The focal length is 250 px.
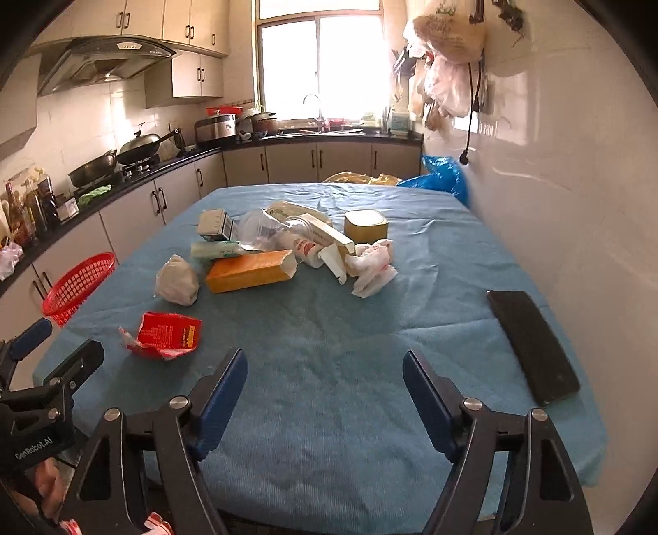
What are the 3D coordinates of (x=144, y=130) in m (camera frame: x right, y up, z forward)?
(-1.374, 1.173, 1.288)

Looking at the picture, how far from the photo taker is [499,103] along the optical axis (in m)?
0.436

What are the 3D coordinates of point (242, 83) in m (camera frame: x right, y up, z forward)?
(-0.755, 1.834, 1.670)

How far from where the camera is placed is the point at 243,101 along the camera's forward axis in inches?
70.14

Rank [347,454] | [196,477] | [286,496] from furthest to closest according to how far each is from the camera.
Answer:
[347,454] > [286,496] > [196,477]

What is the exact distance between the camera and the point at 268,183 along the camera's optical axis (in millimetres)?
1728

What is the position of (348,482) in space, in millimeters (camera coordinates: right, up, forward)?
(16, -128, 126)

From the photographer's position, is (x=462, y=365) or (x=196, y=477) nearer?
(x=196, y=477)

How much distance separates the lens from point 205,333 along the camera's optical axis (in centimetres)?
23.6

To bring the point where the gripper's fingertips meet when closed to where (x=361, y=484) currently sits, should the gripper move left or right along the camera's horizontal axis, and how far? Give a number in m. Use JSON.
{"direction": "right", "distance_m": 0.023}

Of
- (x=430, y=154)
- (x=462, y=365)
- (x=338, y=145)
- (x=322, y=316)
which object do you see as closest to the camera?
(x=462, y=365)

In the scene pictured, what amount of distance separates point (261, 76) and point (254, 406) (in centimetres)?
255.7

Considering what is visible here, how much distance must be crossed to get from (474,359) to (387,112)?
212.6 centimetres

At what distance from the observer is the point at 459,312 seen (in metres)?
0.254

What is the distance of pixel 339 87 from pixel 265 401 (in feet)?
7.704

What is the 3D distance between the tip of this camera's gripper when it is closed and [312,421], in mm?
74

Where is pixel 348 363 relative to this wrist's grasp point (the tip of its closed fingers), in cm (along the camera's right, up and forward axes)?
(2.0, -3.2, 7.9)

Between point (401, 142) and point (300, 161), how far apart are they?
0.707m

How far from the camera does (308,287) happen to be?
0.296m

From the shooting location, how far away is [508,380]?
0.576 feet

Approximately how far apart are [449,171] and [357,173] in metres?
0.866

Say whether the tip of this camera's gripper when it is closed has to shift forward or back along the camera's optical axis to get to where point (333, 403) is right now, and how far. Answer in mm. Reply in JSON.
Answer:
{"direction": "forward", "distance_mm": 49}

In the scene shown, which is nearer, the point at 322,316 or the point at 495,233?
the point at 322,316

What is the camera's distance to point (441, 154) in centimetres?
104.9

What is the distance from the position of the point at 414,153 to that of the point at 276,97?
1383mm

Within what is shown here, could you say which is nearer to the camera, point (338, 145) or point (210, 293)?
point (210, 293)

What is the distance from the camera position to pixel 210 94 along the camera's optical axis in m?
1.569
